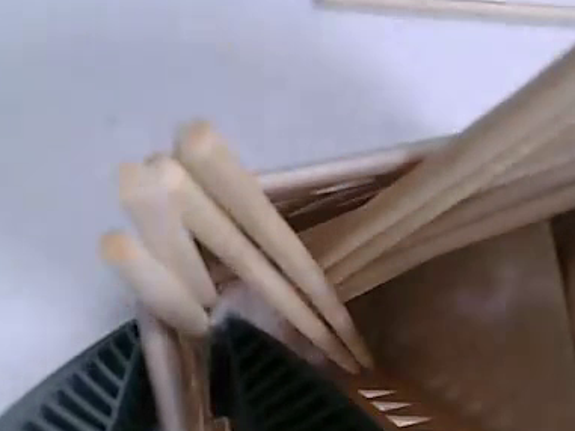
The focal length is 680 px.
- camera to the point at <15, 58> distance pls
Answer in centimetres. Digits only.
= 26.6
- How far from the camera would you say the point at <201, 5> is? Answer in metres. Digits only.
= 0.273
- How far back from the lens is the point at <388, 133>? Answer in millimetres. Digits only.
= 282
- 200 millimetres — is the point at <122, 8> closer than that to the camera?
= no
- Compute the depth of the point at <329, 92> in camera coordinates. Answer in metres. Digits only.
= 0.279
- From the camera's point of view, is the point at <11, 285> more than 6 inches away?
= yes
